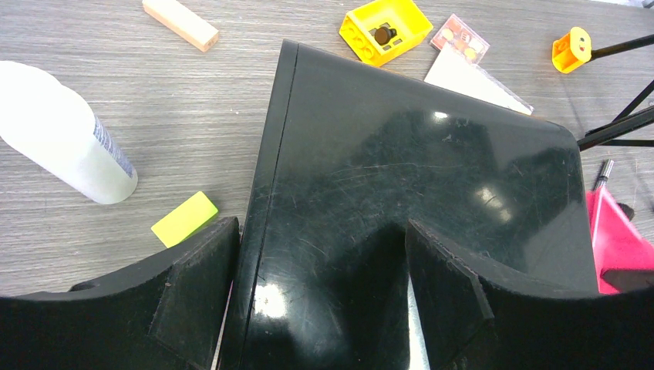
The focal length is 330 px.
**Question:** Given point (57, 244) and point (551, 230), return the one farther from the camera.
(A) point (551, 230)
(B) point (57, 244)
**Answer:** (B)

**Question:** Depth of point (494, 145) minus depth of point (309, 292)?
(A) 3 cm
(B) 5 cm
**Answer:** (B)

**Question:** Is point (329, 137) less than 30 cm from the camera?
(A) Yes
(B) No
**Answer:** (A)

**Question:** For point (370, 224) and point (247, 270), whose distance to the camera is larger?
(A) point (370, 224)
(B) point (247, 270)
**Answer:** (A)

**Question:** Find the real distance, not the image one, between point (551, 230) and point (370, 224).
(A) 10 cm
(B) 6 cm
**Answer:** (A)

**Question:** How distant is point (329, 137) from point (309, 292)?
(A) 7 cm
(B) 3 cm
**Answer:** (A)

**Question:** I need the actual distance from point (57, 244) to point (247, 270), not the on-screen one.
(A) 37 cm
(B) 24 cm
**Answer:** (B)

